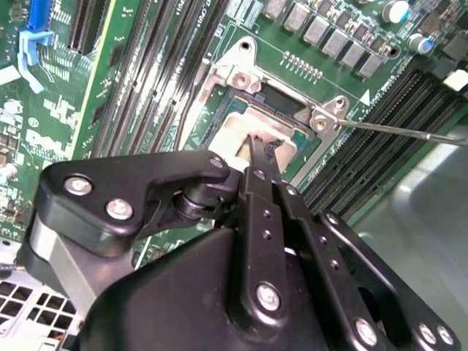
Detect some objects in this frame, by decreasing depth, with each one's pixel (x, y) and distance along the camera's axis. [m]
1. black memory slot: [408, 148], 0.158 m
2. black memory slot: [401, 115], 0.147 m
3. black memory slot: [131, 99], 0.145 m
4. green motherboard: [80, 79], 0.143 m
5. black memory slot: [404, 83], 0.137 m
6. black memory slot: [183, 41], 0.132 m
7. black memory slot: [134, 40], 0.131 m
8. silver capacitor: [421, 44], 0.127 m
9. blue plastic clip: [27, 55], 0.123 m
10. black memory slot: [87, 18], 0.119 m

